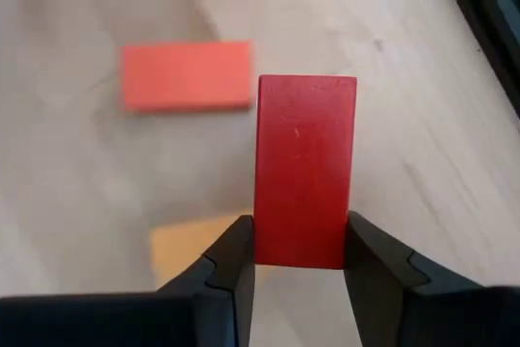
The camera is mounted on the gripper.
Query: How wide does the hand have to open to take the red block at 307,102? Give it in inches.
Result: about 1.2 in
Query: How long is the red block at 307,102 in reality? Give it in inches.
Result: about 2.3 in
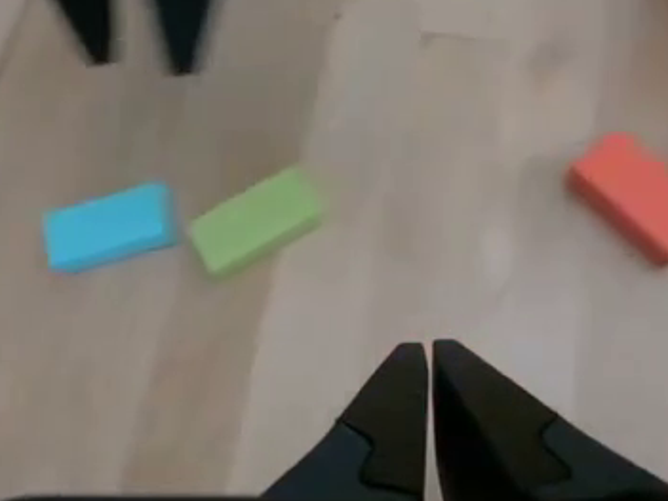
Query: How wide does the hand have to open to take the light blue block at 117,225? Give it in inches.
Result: about 1.2 in
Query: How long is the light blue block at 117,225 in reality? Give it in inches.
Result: about 2.5 in
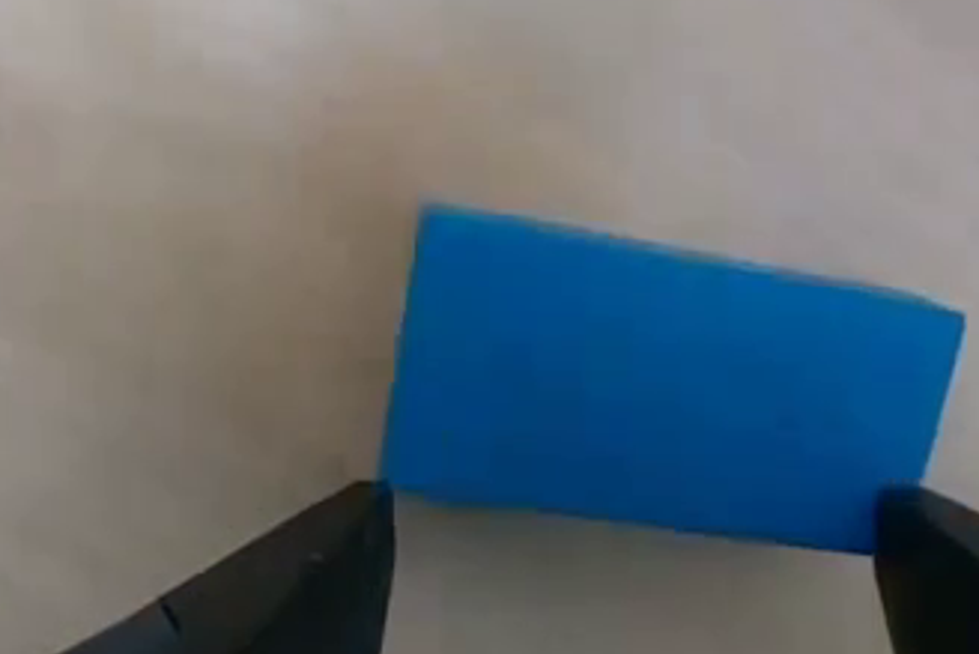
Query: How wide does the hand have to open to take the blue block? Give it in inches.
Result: about 1.1 in
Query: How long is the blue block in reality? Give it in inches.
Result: about 2.2 in
